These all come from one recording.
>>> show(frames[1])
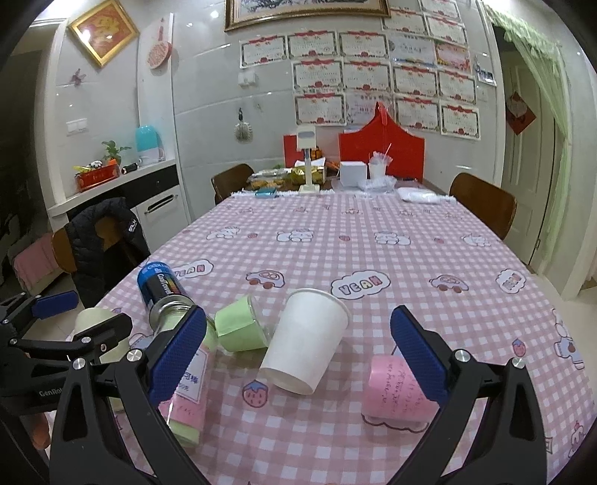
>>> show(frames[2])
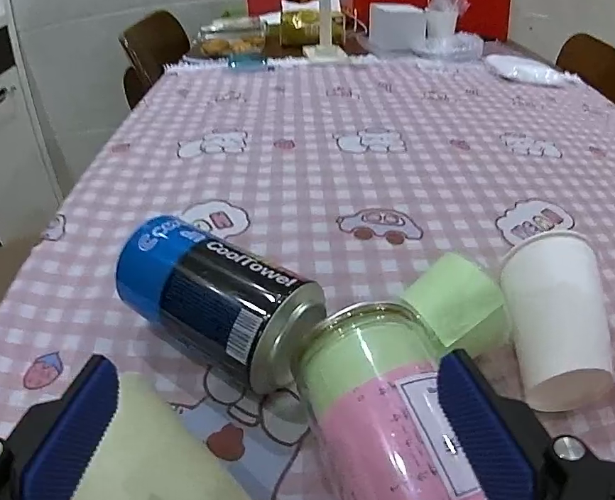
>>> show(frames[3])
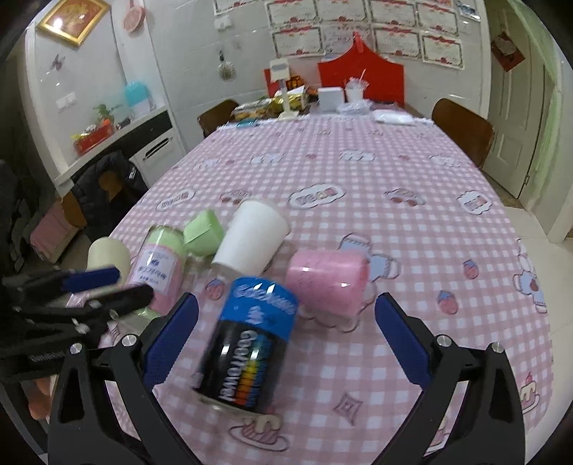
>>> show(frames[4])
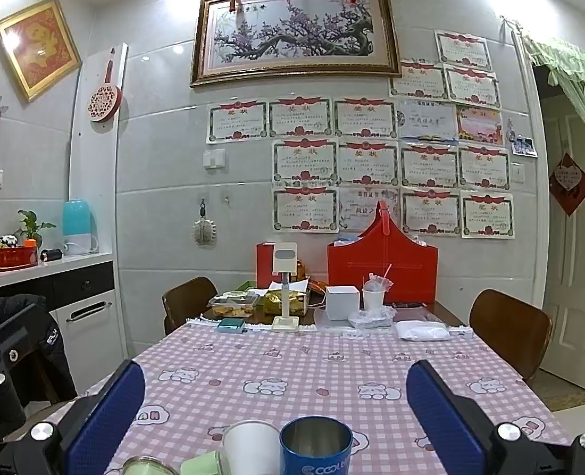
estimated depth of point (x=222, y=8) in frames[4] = 138 cm
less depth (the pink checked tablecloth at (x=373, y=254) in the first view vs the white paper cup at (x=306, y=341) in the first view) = the white paper cup
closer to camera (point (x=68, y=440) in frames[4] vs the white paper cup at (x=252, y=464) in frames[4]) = point (x=68, y=440) in frames[4]
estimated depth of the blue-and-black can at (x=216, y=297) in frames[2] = 21 cm
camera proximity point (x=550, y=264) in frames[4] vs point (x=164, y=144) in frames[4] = point (x=164, y=144) in frames[4]
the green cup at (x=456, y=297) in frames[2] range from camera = 22 cm
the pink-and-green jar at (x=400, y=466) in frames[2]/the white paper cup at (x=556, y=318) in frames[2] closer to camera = the pink-and-green jar
